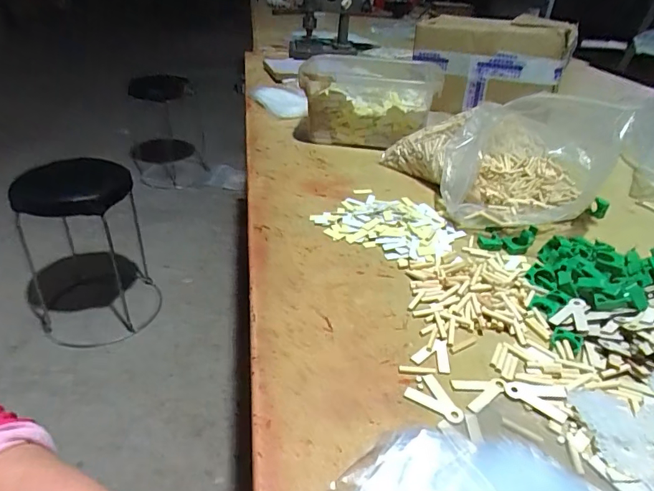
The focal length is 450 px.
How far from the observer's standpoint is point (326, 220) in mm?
562

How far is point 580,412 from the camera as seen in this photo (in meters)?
0.34

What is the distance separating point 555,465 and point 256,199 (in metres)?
0.44

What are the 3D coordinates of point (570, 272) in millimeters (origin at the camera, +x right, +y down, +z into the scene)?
(256, 28, 474)

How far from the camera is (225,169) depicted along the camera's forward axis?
2021 mm

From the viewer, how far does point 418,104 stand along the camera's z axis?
76.2 centimetres

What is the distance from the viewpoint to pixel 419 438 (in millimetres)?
307

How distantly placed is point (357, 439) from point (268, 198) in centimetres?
36.3

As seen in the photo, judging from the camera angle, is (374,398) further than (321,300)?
No

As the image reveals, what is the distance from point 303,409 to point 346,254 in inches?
8.37

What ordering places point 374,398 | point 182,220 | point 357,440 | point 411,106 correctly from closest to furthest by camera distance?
point 357,440
point 374,398
point 411,106
point 182,220

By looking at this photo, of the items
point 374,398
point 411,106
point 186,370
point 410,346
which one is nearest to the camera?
point 374,398

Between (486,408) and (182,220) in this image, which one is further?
(182,220)

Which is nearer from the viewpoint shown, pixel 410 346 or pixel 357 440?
pixel 357 440

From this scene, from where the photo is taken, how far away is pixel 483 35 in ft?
2.83

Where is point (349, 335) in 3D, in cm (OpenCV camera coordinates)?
(2.0, 8.1, 40.4)

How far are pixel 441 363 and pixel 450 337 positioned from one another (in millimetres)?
33

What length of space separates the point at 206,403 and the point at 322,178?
0.81 m

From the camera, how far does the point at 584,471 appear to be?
0.997ft

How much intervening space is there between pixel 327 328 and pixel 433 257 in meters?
0.17

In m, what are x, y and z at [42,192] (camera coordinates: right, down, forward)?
(-0.687, -0.129, 1.088)

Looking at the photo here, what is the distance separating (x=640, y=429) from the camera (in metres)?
0.33

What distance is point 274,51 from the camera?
1.39m
